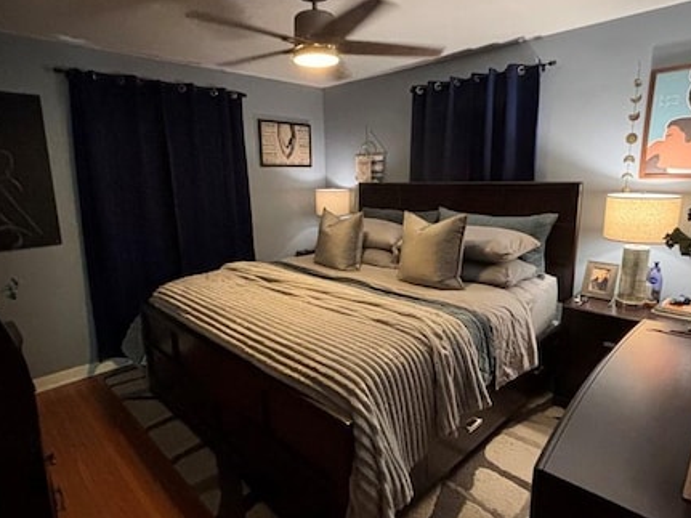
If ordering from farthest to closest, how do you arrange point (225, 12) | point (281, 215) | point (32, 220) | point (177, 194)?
point (281, 215) > point (177, 194) > point (32, 220) > point (225, 12)

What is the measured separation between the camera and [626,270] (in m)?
2.44

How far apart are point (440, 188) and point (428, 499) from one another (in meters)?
2.30

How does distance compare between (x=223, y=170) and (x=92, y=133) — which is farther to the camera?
(x=223, y=170)

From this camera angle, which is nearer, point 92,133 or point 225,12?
point 225,12

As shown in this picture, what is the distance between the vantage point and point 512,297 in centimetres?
228

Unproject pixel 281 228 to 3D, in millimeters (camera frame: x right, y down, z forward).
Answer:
(-653, -315, 4230)

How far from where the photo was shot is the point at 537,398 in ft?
8.42

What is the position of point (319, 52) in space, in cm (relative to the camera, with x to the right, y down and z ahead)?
(-12, -102, 202)

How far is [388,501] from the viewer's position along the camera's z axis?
1.36 m

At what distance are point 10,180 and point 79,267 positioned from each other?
0.70 m

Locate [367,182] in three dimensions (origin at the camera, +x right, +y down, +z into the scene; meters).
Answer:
(0.22, -0.75, 3.98)

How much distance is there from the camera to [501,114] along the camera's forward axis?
298 cm

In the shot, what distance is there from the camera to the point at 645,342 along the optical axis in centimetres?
132

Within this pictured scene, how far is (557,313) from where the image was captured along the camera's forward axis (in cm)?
264

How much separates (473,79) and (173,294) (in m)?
2.59

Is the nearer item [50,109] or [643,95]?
[643,95]

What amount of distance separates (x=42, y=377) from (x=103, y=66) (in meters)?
2.28

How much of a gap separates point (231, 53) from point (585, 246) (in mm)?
2869

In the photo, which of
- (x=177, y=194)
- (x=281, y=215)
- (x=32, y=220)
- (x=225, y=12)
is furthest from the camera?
(x=281, y=215)

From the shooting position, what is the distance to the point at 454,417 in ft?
5.56

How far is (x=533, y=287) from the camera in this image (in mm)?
2487

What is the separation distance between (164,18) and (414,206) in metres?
2.21
